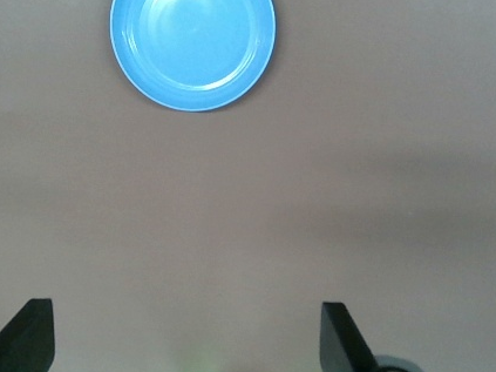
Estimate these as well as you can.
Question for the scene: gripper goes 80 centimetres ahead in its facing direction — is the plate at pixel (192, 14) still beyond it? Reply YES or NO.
NO

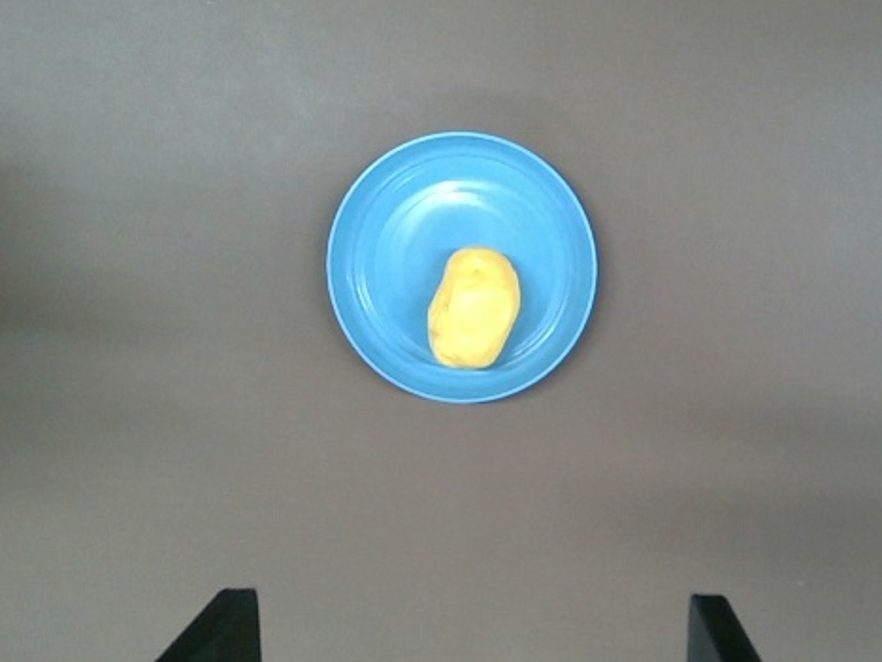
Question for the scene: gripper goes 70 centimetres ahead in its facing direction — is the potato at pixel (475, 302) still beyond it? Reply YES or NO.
NO

